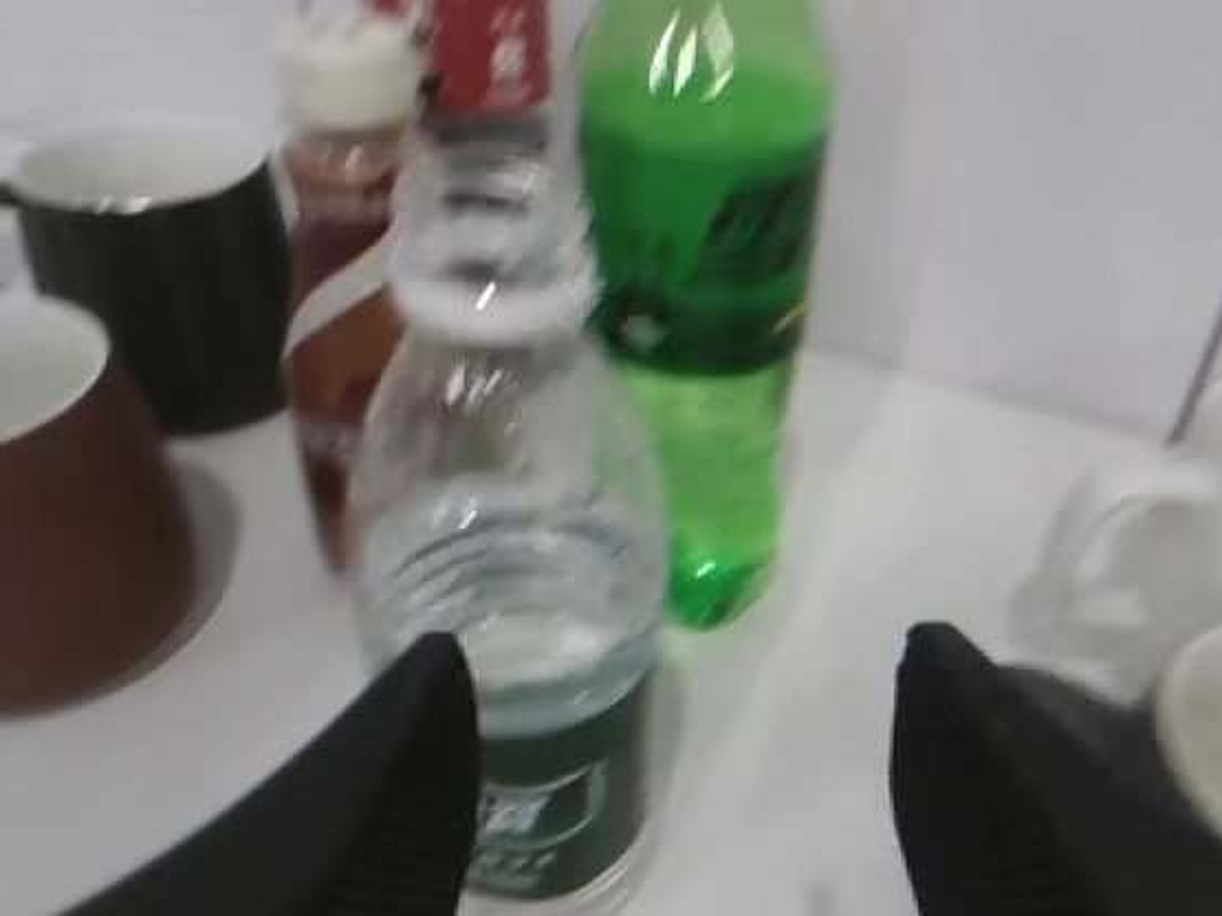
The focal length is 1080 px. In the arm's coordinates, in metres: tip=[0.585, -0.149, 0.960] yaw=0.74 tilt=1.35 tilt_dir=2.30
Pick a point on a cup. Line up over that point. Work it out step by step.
Cup: at (93, 549)
Where the gripper would land: below the picture
Error right in the picture ≈ -0.142 m
Error up in the picture ≈ 0.127 m
Picture right, in the arm's axes = (cos(yaw), sin(yaw)) = (cos(0.74), sin(0.74)) = (0.738, 0.674)
Picture up, in the arm's axes = (-sin(yaw), cos(yaw)) = (-0.674, 0.738)
Move = error right × picture right + error up × picture up = -0.142 × (0.738, 0.674) + 0.127 × (-0.674, 0.738) = (-0.190, -0.002) m
Goal = tip + move = (0.585, -0.149) + (-0.190, -0.002) = (0.395, -0.151) m
Distance to move = √((-0.190)² + (-0.002)²) = 0.190 m
Lined up to begin with (within 0.02 m)? 0.190 ≥ 0.02, so no
